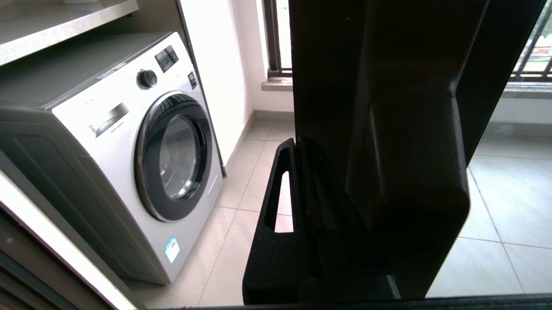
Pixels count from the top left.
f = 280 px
### How far back from the lens is pixel (23, 47)? (Unit: cm)
Maybe 70.4cm.

### What's the depth of the handle at pixel (113, 118) in this frame? (Unit: cm)
The handle at pixel (113, 118) sits about 73.1cm away.

### need distance the handle at pixel (113, 118) to pixel (98, 269)
(Unit: cm)
Approximately 42.6cm.

